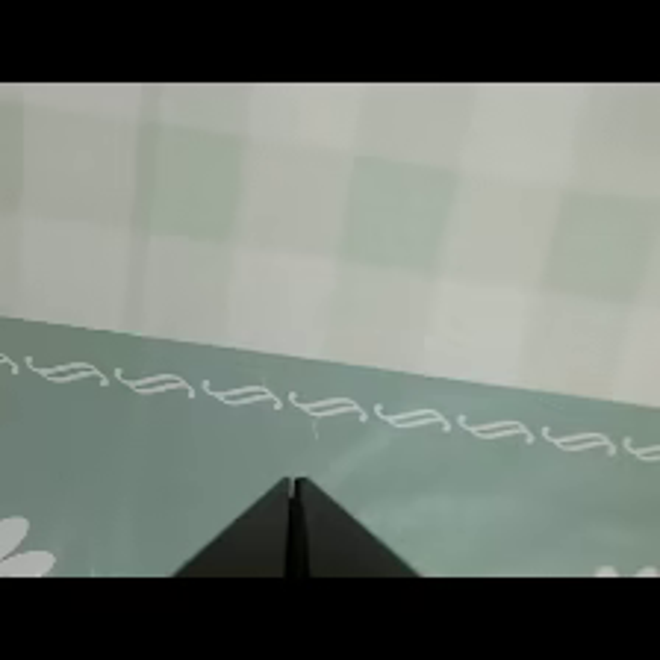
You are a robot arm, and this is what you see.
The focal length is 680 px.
The actual distance between the spot at 637,528 and the spot at 237,525 is close to 23.1 centimetres.
In this image, the depth of the spot at 637,528 is roughly 30.8 centimetres.
The z-distance from the camera to the spot at 355,122 is 25.7 centimetres.
Relative to the camera, the spot at 22,254 sits at a depth of 26.9 centimetres.
The 3D distance between the spot at 22,254 and the spot at 623,257 comes to 24.1 centimetres.
